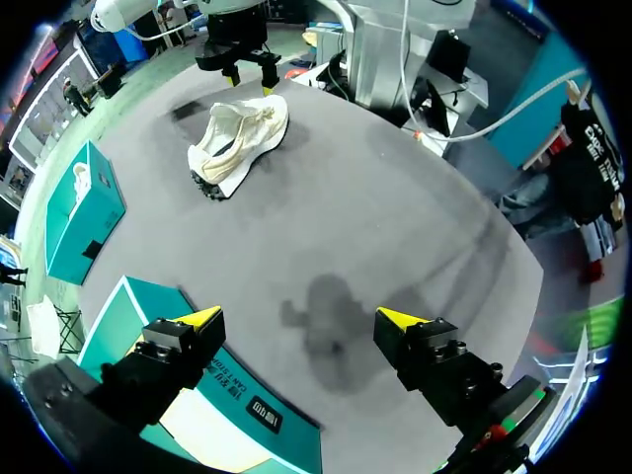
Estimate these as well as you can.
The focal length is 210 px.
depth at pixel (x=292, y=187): 39.6 cm
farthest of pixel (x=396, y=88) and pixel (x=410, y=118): pixel (x=410, y=118)
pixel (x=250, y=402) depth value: 20.7 cm
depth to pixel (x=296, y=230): 36.7 cm
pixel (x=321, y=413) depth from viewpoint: 25.9 cm
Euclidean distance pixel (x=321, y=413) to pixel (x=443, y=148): 99.4 cm
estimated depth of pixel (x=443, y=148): 71.2 cm
